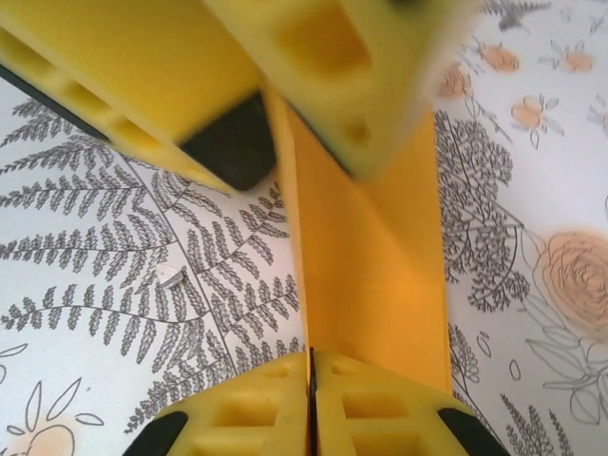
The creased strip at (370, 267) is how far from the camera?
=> The camera sees the creased strip at (370, 267) at a depth of 112 mm.
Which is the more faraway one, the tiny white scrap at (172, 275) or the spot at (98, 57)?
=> As for the tiny white scrap at (172, 275) and the spot at (98, 57), the farther away is the tiny white scrap at (172, 275).
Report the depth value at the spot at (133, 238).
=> The range from the camera to the spot at (133, 238) is 114 mm.
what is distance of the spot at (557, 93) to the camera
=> From the viewpoint of this photo, the spot at (557, 93) is 172 mm away.
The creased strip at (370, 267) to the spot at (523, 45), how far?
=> The creased strip at (370, 267) and the spot at (523, 45) sit about 161 mm from each other.
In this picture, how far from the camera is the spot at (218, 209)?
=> The spot at (218, 209) sits 122 mm from the camera.
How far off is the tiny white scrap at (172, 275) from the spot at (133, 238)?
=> The distance of the spot at (133, 238) from the tiny white scrap at (172, 275) is about 18 mm.
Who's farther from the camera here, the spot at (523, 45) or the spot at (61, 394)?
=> Between the spot at (523, 45) and the spot at (61, 394), the greater distance from the camera belongs to the spot at (523, 45).
